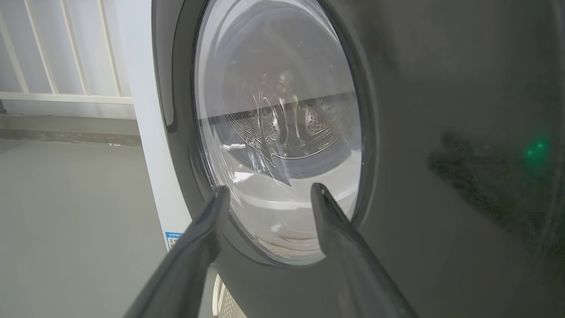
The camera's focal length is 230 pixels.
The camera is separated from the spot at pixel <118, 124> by 121.4 cm.
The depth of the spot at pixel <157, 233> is 68.6 cm.
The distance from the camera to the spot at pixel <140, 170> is 96.6 cm.
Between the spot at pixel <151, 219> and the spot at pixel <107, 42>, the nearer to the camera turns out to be the spot at pixel <151, 219>.
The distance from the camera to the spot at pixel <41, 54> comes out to 99.9 cm.
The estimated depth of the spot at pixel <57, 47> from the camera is 100.1 cm.
